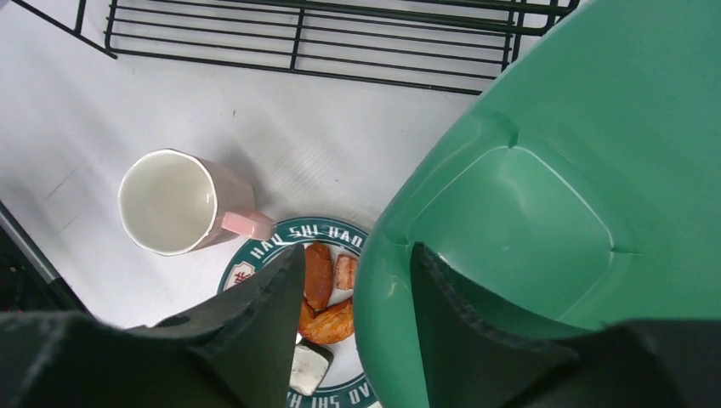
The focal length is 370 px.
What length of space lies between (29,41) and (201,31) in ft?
0.69

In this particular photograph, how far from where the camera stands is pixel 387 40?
1.225 ft

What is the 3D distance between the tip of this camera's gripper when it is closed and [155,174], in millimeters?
231

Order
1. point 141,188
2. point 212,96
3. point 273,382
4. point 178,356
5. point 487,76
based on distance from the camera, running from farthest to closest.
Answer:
1. point 212,96
2. point 487,76
3. point 141,188
4. point 273,382
5. point 178,356

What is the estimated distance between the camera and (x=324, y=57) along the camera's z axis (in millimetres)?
378

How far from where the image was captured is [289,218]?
0.39 m

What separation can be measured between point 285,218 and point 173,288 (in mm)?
147

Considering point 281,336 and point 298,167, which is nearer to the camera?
point 281,336

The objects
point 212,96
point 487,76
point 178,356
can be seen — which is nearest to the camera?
point 178,356

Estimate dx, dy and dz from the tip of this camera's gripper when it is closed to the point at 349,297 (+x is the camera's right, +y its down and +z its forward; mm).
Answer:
(-10, 73, 218)

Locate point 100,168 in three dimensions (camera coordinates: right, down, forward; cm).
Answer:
(-29.3, -4.3, 41.0)

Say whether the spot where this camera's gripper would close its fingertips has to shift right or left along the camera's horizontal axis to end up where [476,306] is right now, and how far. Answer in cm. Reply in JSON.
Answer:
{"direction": "right", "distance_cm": 2.8}

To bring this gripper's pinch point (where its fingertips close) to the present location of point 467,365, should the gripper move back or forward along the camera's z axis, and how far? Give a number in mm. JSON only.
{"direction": "back", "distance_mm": 79}

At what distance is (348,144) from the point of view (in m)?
0.38

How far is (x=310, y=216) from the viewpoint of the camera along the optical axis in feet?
1.26

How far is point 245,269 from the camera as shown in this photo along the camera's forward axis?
0.38 metres

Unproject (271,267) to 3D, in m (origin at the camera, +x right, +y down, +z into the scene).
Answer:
(-0.027, 0.018, 0.112)

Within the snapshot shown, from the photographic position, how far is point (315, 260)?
0.36 meters

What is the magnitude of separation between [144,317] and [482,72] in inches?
17.45

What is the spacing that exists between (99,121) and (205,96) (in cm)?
12.8

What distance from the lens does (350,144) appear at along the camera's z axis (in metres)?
0.38

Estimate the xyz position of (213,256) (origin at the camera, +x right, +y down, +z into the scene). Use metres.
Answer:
(-0.159, 0.053, 0.394)

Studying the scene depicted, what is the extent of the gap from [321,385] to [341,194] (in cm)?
19.9

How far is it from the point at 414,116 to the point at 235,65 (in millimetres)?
199

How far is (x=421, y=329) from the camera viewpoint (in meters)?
0.12

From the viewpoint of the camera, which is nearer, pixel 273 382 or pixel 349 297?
pixel 273 382

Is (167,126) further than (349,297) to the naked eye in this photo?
Yes
